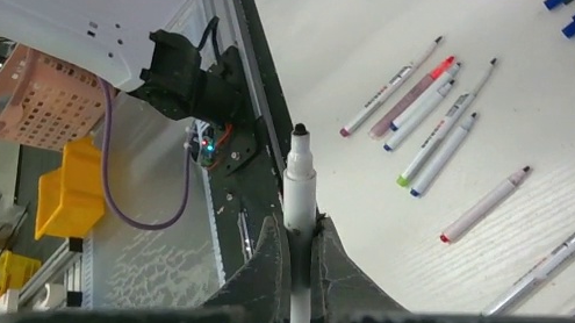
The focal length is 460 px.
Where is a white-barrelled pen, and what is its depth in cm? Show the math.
Position in the image: (432, 95)
Edge pixels: (384, 148), (448, 81)
Apparent size = sqrt((448 - 384)^2 + (148 - 81)^2) = 93 px
Physical size ≈ 8.3 cm
Depth = focal length * physical size / apparent size = 460 * 8.3 / 93 = 41.1 cm
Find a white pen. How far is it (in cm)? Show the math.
Position in the image: (409, 69)
Edge pixels: (342, 135), (440, 37)
Apparent size = sqrt((440 - 342)^2 + (135 - 37)^2) = 139 px
Physical size ≈ 13.4 cm
Depth = focal length * physical size / apparent size = 460 * 13.4 / 139 = 44.3 cm
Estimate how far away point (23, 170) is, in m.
4.214
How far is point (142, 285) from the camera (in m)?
0.674
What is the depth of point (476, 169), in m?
0.369
